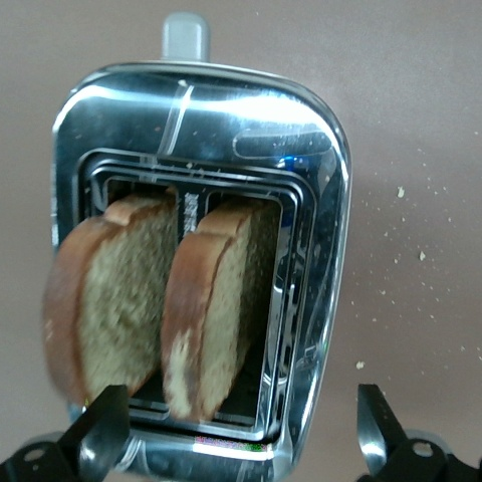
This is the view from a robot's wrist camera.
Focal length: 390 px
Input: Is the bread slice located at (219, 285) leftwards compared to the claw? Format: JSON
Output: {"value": true}
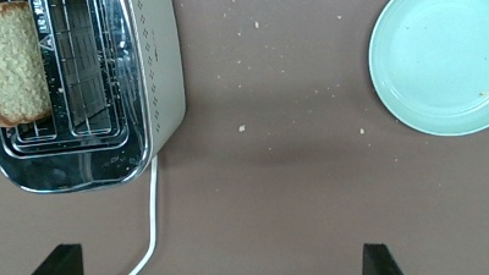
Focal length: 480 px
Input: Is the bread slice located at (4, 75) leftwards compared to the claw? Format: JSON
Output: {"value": true}
